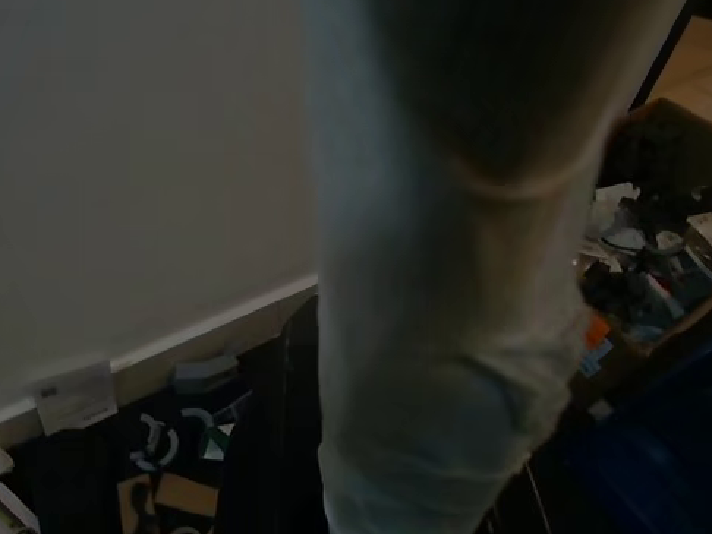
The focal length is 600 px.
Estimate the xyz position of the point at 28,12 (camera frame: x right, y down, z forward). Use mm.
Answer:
(-206, -160, 361)

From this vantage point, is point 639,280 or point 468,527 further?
point 639,280

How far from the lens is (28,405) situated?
2.089 ft

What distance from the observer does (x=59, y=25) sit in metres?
0.376

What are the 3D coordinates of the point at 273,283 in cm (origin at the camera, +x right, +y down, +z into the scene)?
(-10.2, 1.9, 74.0)

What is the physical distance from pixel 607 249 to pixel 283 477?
2.742 ft

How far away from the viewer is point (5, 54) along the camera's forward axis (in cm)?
37.1

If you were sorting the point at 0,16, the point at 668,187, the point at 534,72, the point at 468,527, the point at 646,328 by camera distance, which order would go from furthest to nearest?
the point at 668,187
the point at 646,328
the point at 0,16
the point at 468,527
the point at 534,72

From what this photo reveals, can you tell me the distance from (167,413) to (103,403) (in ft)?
0.249

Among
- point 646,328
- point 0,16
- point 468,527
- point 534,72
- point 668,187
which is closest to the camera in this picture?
point 534,72

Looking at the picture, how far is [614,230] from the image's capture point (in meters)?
0.835

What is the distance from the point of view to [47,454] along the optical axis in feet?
2.169

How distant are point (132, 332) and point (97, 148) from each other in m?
0.267

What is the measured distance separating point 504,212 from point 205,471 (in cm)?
70.4

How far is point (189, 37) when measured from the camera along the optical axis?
432 millimetres

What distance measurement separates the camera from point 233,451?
72 mm

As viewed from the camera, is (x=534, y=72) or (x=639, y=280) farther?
(x=639, y=280)

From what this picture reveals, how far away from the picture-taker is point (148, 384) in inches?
28.44

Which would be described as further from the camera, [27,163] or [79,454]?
[79,454]

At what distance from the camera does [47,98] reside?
40.7cm

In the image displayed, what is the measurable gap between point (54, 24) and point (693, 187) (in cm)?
90.3

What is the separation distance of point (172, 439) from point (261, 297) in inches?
7.82

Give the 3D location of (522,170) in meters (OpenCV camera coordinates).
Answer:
(0.013, -0.007, 0.046)
